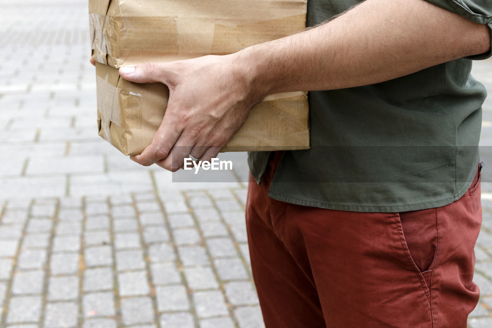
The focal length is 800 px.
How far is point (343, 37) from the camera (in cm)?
95.8
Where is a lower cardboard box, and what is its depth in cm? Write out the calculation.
Location: (149, 108)
Edges: (97, 107), (308, 127)
Size in the image = sqrt((308 - 97)**2 + (127 - 107)**2) = 212 px
True size ~ 28.2 cm
Distance = focal length * true size / size in the image = 800 * 28.2 / 212 = 106.4 cm
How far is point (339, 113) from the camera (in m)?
1.060
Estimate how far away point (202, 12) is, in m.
1.014
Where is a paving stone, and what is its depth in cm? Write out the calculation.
Location: (65, 164)
Edges: (27, 165), (103, 164)
Size in the image = sqrt((103 - 27)**2 + (165 - 164)**2) = 76 px
True size ~ 28.8 cm
Distance = focal length * true size / size in the image = 800 * 28.8 / 76 = 303.2 cm
